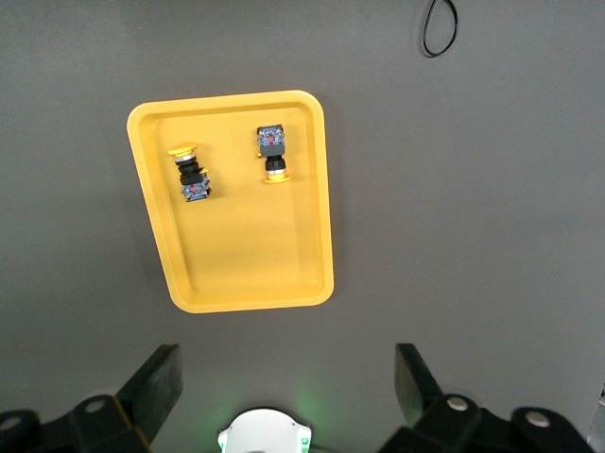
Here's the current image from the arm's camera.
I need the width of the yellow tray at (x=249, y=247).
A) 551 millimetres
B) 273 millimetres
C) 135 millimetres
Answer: B)
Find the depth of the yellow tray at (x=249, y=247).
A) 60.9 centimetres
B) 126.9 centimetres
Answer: A)
